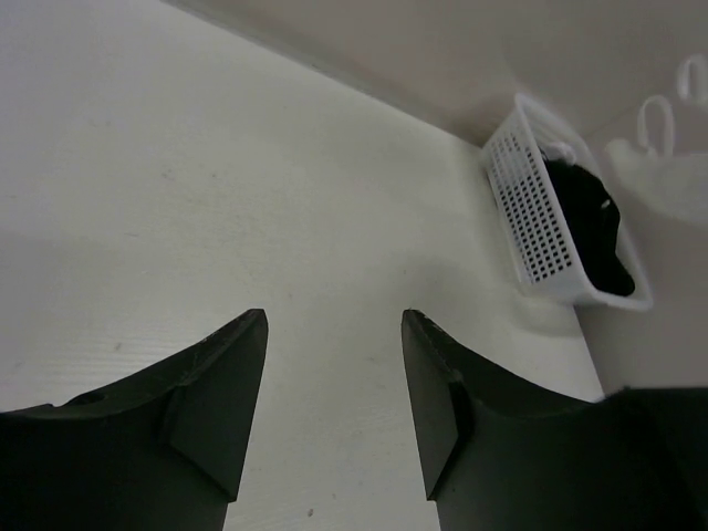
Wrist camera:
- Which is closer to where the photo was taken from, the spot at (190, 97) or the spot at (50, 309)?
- The spot at (50, 309)
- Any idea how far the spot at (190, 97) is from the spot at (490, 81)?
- 455 mm
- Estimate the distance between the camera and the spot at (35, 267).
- 281 mm
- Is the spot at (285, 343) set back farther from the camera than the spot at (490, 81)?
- No
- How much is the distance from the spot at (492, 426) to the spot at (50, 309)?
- 304 mm
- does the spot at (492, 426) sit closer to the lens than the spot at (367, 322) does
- Yes
